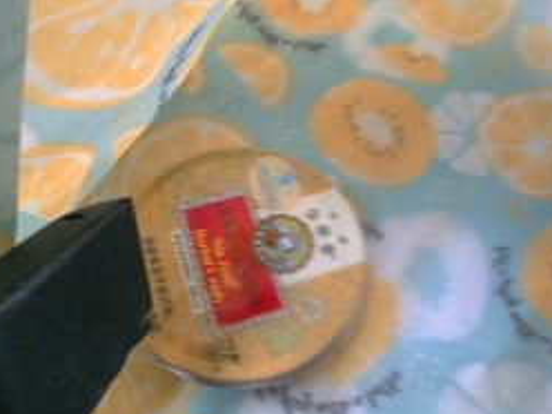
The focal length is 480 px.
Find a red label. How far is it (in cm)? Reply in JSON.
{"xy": [252, 265], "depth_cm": 13.3}
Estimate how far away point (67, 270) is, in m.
0.068
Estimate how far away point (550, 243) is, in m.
0.175
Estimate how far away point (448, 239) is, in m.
0.170
